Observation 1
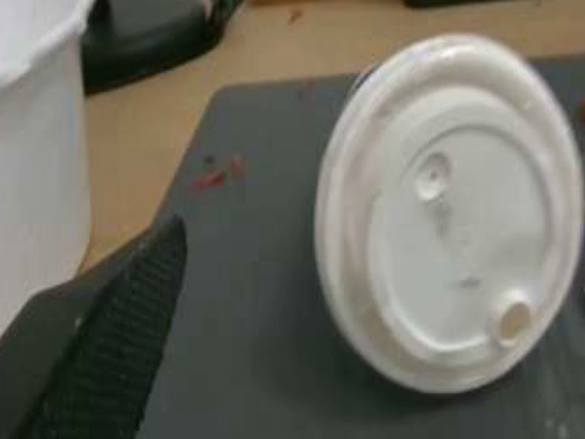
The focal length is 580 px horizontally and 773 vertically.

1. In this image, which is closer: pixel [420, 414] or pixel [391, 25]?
pixel [420, 414]
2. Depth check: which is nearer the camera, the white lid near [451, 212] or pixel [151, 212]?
the white lid near [451, 212]
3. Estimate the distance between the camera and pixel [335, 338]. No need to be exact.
9 inches
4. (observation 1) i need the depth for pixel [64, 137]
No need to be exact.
10 inches
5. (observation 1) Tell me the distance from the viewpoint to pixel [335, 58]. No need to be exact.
18 inches
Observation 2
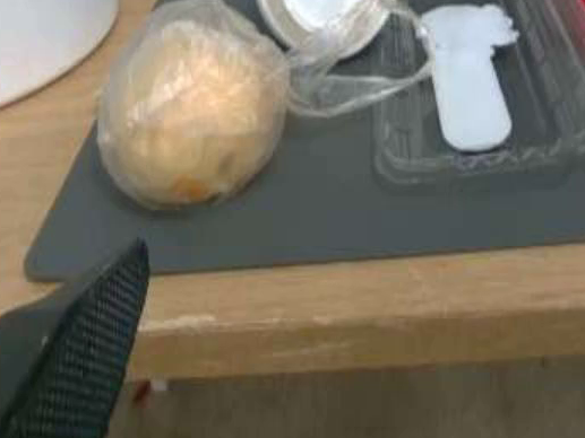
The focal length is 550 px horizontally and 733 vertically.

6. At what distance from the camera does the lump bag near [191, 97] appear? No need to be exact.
10 inches
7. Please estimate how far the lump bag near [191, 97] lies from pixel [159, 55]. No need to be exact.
1 inch
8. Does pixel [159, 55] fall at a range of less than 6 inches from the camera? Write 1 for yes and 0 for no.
0
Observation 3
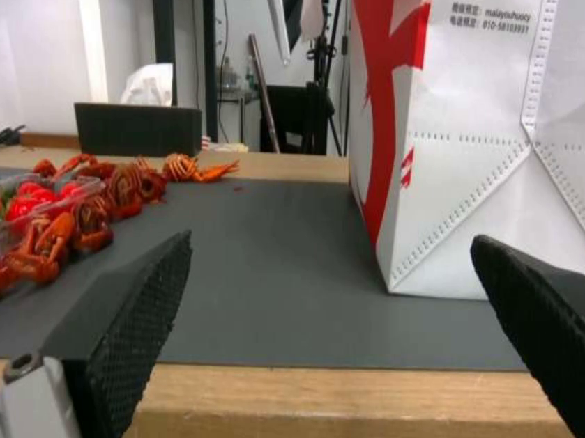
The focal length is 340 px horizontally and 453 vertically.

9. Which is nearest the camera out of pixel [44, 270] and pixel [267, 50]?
pixel [44, 270]
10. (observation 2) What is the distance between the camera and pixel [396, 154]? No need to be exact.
10 inches
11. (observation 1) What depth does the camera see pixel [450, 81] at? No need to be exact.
7 inches
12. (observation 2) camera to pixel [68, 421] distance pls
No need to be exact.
4 inches
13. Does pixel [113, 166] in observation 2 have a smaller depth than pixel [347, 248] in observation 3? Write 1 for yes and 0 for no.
1
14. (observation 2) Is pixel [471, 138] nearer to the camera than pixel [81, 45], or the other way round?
pixel [471, 138]
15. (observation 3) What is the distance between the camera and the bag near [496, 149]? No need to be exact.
9 inches
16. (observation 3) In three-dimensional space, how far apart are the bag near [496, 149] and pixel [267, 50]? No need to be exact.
104 inches
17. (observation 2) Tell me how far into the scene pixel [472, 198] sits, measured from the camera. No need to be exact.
10 inches
